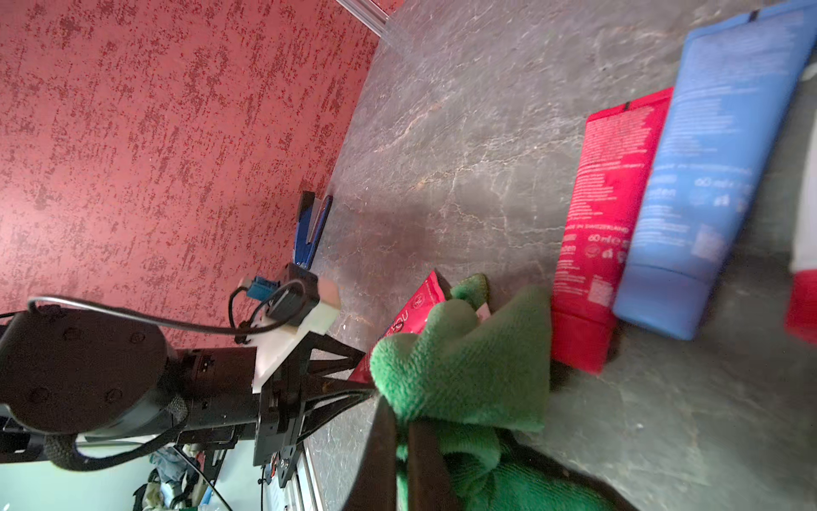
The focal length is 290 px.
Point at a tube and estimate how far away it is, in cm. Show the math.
Location: (622, 130)
Edges: (567, 364), (630, 101)
Size in pixels = √((630 − 567)² + (364 − 101)²) = 270 px
Actual size ≈ 15.0 cm
Distance from the camera = focal length × actual size / size in pixels = 290 × 15.0 / 270 = 16.1 cm
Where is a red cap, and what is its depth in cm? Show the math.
Location: (580, 341)
Edges: (570, 365), (583, 318)
Size in pixels = √((583 − 570)² + (365 − 318)²) = 49 px
Actual size ≈ 2.4 cm
Distance from the camera = focal length × actual size / size in pixels = 290 × 2.4 / 49 = 14.2 cm
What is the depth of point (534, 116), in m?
0.23
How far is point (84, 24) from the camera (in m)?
0.49
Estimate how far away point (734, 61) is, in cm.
13.0
